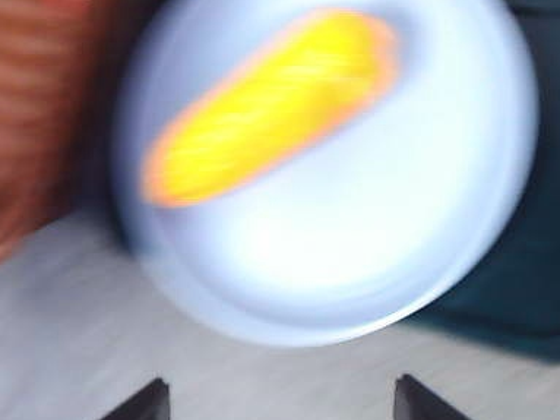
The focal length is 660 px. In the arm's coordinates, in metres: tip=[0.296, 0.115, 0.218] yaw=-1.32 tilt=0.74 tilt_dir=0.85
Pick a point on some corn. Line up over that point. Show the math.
Corn: at (269, 107)
Going straight down, the gripper lands at: (477, 396)
Error right in the picture: about -0.076 m
Error up in the picture: about 0.127 m
Picture right, in the arm's axes = (cos(yaw), sin(yaw)) = (cos(-1.32), sin(-1.32)) = (0.248, -0.969)
Picture up, in the arm's axes = (-sin(yaw), cos(yaw)) = (0.969, 0.248)
Move = error right * picture right + error up * picture up = -0.076 * (0.248, -0.969) + 0.127 * (0.969, 0.248) = (0.104, 0.105) m
Target = tip + move = (0.296, 0.115) + (0.104, 0.105) = (0.400, 0.220) m
Length of the move = sqrt(0.104^2 + 0.105^2) = 0.148 m
Lined up before moving (within 0.02 m)? 0.148 >= 0.02, so no
